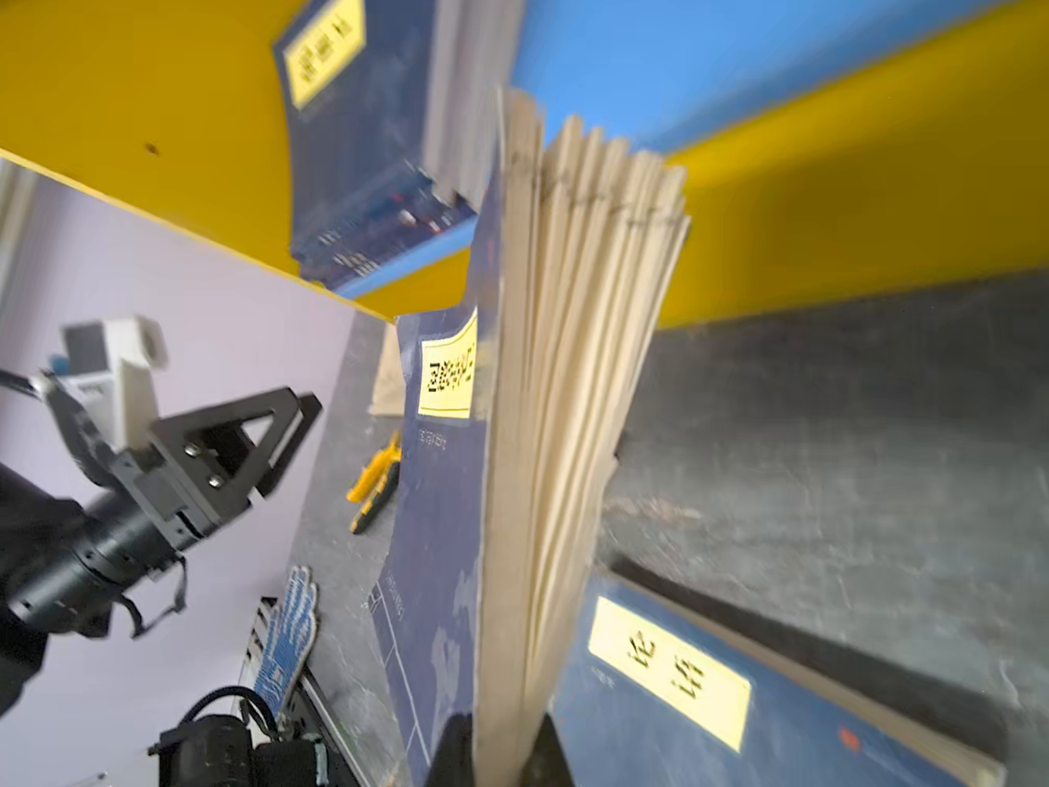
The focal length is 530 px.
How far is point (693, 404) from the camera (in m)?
0.305
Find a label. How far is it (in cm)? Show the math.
Location: (666, 664)
Endpoints: (595, 616), (746, 718)
Apparent span = √((746 − 595)² + (718 − 616)²) = 182 px
Actual span ≈ 9.0 cm
Distance = focal length × actual span ÷ apparent span = 530 × 9.0 ÷ 182 = 26.2 cm
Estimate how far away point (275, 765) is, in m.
0.497
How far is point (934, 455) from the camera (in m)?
0.215
